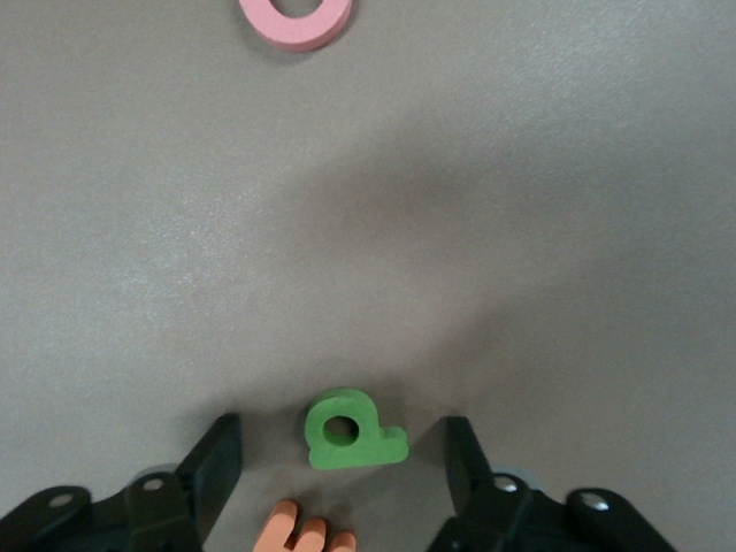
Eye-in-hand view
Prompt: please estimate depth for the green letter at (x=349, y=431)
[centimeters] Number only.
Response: 14.9

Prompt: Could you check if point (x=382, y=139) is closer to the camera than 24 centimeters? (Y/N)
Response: Y

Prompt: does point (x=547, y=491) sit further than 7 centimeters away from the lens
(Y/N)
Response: Y

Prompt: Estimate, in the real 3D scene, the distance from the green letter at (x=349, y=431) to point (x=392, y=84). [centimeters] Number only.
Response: 11.2

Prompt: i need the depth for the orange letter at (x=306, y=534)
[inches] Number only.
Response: 5.8

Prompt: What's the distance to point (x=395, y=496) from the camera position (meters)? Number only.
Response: 0.153

